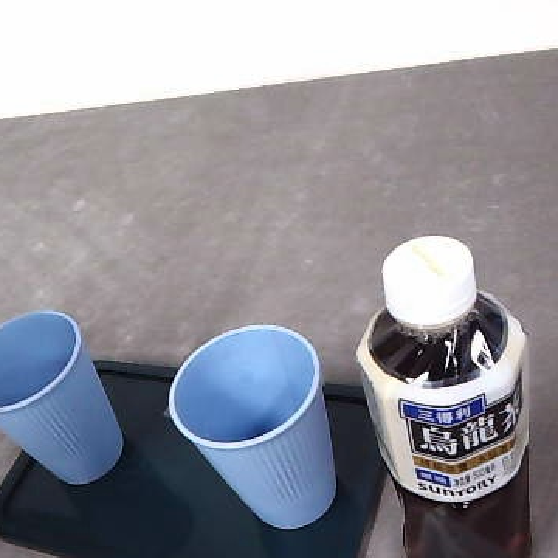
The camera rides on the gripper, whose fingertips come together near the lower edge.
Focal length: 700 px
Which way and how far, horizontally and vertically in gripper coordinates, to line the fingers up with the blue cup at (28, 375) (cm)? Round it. 12 left / 10 down
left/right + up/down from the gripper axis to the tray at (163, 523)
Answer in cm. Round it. 2 left / 18 down
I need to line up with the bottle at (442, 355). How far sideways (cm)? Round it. 9 right
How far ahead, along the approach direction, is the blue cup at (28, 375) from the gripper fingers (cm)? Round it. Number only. 34
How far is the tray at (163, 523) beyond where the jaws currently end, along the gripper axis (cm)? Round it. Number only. 28
